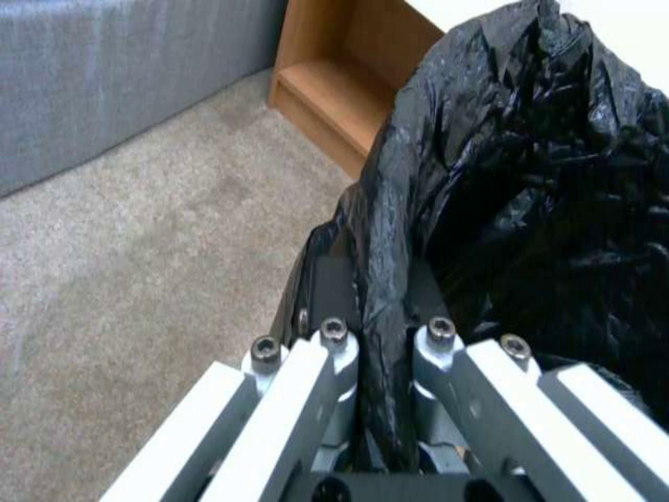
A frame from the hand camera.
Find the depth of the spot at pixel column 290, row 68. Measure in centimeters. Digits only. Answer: 72.4
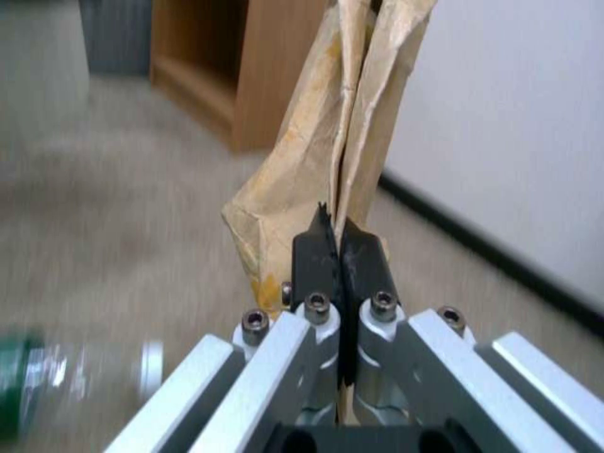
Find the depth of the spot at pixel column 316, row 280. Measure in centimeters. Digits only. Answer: 10.6
